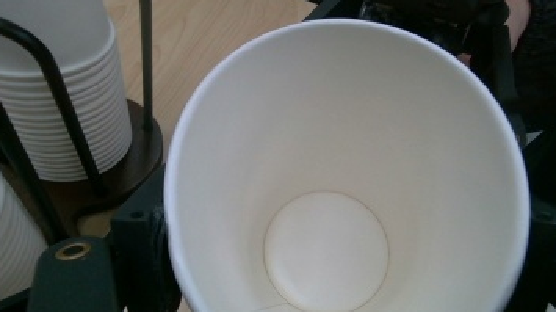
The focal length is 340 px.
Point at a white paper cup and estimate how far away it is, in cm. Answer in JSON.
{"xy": [346, 193], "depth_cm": 13.4}
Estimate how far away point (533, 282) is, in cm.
7.3
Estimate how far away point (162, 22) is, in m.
0.370
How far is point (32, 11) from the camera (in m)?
0.142
